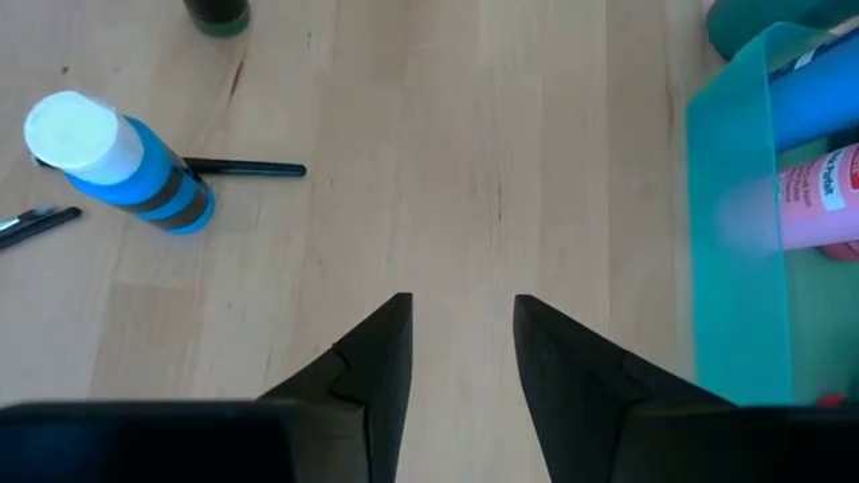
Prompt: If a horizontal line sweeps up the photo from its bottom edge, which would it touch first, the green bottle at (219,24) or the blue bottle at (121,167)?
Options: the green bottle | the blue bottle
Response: the blue bottle

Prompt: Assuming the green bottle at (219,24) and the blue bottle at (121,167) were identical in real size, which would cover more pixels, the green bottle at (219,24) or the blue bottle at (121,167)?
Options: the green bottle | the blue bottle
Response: the blue bottle

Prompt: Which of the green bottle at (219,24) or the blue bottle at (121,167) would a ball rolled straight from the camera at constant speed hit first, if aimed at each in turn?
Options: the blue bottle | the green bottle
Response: the blue bottle

